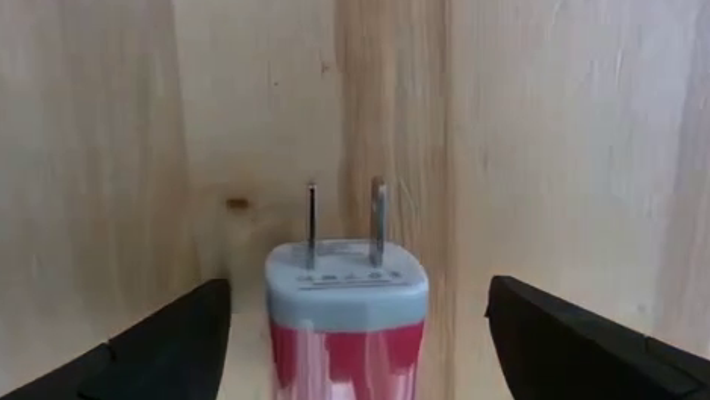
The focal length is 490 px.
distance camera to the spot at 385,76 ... 110 millimeters
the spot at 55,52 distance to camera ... 96 millimeters
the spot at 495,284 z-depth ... 108 millimeters
